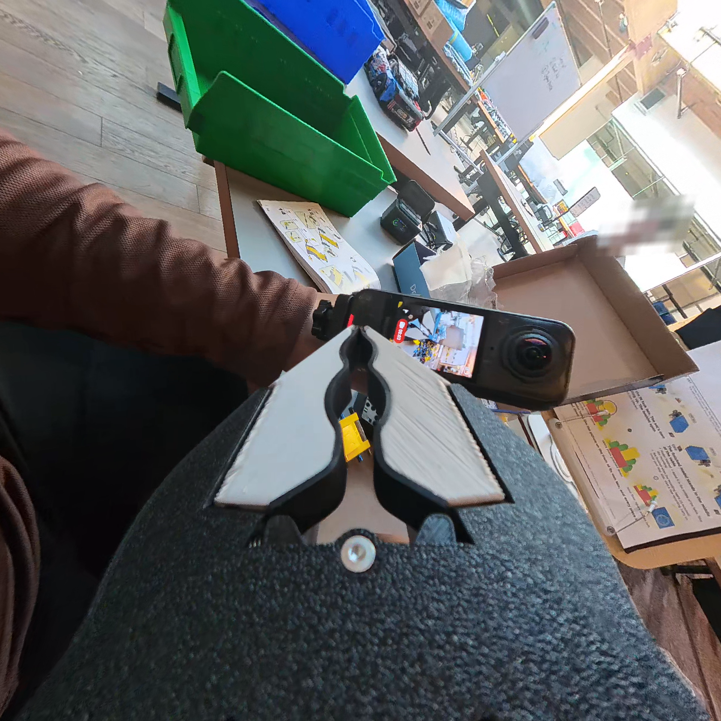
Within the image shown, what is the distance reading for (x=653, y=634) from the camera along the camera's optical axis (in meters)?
2.192

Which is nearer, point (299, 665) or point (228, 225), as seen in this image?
point (299, 665)

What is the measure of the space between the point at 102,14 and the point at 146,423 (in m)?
2.105

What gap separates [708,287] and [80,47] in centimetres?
780.7

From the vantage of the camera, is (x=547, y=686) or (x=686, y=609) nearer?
(x=547, y=686)

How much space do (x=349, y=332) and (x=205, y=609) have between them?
0.097 meters

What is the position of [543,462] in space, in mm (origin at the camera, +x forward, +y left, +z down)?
(73, -44, 25)

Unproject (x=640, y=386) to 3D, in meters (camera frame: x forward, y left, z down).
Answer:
(0.515, -0.476, 0.044)

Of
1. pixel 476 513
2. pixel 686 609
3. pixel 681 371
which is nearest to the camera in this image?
pixel 476 513

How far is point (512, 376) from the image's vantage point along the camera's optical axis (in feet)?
0.467

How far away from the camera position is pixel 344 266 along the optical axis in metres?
0.447

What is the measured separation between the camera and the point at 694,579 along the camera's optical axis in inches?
53.49

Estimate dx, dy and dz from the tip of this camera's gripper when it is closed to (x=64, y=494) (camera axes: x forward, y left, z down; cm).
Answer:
(11.2, 25.9, 13.1)

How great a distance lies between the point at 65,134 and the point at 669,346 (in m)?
1.709

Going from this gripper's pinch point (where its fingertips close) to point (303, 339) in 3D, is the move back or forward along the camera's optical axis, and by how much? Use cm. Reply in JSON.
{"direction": "forward", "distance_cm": 5.3}

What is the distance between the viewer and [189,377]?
1.201 feet

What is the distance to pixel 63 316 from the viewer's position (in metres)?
0.186

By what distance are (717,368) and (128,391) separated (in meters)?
0.926

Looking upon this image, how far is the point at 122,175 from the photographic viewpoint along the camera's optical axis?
105.4 cm

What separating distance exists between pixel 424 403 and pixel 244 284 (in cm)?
15.8

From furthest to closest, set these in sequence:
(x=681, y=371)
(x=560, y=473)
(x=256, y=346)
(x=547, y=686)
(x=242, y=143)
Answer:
(x=560, y=473) → (x=681, y=371) → (x=242, y=143) → (x=256, y=346) → (x=547, y=686)

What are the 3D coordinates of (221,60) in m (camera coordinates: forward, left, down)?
(0.442, 0.203, -0.439)

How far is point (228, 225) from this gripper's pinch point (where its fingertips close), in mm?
315

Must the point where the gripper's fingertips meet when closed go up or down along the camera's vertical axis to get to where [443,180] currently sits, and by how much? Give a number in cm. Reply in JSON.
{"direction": "up", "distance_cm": 48.6}

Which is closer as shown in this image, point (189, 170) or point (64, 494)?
point (64, 494)

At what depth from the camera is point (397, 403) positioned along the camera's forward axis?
0.296 ft

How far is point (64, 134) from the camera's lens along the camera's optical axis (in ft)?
3.228
